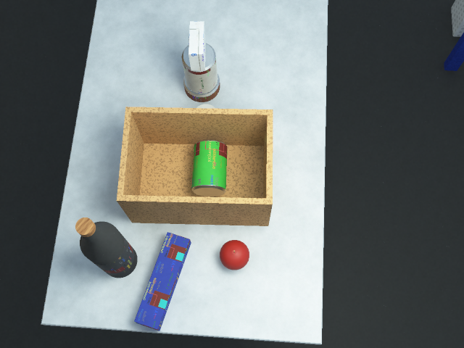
**Is distance camera to the box @ (163, 281) smaller than 67 centimeters? (yes/no)**
No.

**camera to the bottle @ (106, 247) longer than camera to pixel (199, 168)? (yes/no)**
No.

**Am I right that pixel (393, 98) is closer to the camera than the can @ (209, 168), or not? (yes/no)**
No.

**Please tell me whether pixel (124, 175) or pixel (422, 166) is farther from the camera.**
The farther one is pixel (422, 166).

**Quick check: how far is the box @ (163, 281) from pixel (199, 168)?**
Somewhere around 25 centimeters.

**What distance separates the bottle @ (106, 247) from the can @ (209, 168)?**
I'd say 30 centimeters.

**Is pixel (242, 163) less than 220 centimeters away from where the picture was taken? (yes/no)**
Yes.

